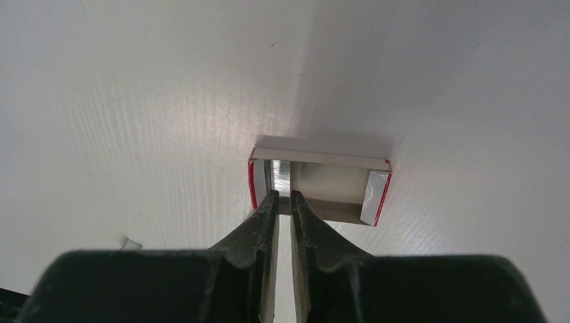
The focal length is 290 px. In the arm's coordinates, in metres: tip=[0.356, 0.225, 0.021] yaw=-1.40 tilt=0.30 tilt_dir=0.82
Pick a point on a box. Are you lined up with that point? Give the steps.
Box: pixel (341, 182)
Where the gripper would land: (287, 182)
Gap right in the image ≈ 0.028 m
Gap up in the image ≈ 0.004 m
Image right, in the arm's axes = (cos(yaw), sin(yaw)) = (cos(-1.40), sin(-1.40)) = (0.170, -0.985)
Image up, in the arm's axes = (-sin(yaw), cos(yaw)) = (0.985, 0.170)
Move = gap right × image right + gap up × image up = 0.028 × (0.170, -0.985) + 0.004 × (0.985, 0.170) = (0.009, -0.027) m
Target = tip + move = (0.356, 0.225) + (0.009, -0.027) = (0.365, 0.198) m
Length of the move = √(0.009² + (-0.027)²) = 0.028 m
Lined up (within 0.02 m)? 0.028 ≥ 0.02, so no
